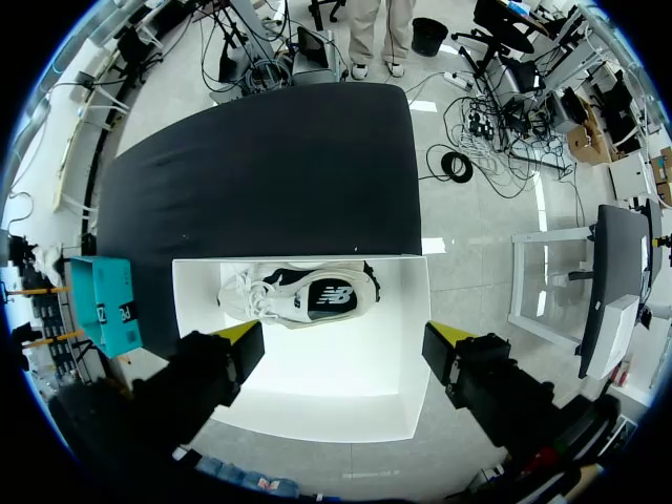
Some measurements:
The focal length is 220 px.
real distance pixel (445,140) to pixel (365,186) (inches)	42.7
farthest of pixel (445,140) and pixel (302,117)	pixel (445,140)
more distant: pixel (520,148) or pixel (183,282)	pixel (520,148)
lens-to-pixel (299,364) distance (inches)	15.5
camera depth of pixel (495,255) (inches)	43.7
